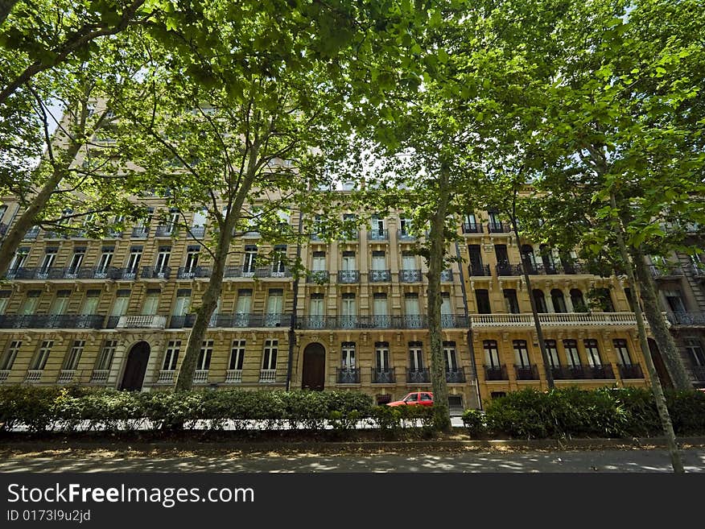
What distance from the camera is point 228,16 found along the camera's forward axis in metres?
4.52

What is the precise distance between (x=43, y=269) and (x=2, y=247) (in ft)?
57.5

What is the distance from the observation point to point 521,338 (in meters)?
20.2

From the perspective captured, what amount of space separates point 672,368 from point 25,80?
1765 cm

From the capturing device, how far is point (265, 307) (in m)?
21.3

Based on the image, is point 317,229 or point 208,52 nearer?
point 208,52

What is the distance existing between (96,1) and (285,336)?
58.9 ft

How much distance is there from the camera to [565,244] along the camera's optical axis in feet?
39.4

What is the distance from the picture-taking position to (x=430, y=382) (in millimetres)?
19219

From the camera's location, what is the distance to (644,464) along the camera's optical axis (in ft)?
20.1

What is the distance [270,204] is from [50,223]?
6.93 meters

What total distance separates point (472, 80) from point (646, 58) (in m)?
6.20

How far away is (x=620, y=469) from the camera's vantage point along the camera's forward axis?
586 cm

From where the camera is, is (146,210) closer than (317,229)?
Yes

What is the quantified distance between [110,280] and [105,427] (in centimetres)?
1752

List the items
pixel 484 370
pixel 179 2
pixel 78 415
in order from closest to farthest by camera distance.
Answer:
pixel 179 2
pixel 78 415
pixel 484 370

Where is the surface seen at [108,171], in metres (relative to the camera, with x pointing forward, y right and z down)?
(11.34, -8.69, -3.32)

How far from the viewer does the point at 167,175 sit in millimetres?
10993

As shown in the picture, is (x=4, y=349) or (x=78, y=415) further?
(x=4, y=349)

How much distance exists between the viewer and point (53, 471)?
5751 mm

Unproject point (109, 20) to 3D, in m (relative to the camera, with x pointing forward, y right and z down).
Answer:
(4.02, -3.05, -3.07)

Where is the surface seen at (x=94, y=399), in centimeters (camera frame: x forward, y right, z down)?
(806, -652, 342)

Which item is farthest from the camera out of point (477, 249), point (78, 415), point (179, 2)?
point (477, 249)
